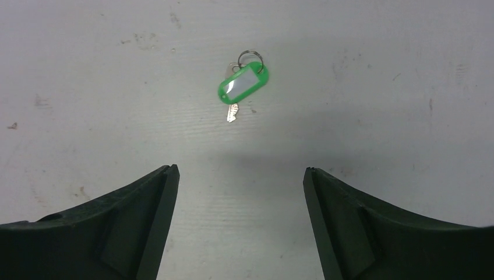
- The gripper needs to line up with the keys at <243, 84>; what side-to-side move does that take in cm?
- 0.2 cm right.
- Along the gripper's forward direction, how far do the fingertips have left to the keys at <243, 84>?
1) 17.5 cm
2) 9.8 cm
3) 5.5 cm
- 2
